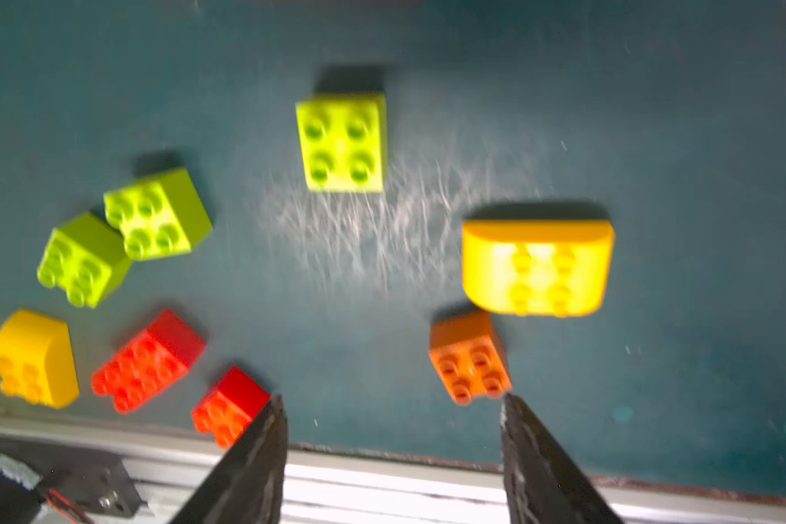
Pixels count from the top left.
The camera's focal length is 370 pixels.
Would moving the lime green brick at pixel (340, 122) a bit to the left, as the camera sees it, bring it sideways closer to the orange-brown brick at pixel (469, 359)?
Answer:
no
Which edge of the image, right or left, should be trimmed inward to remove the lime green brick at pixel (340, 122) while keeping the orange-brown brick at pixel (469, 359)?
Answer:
left
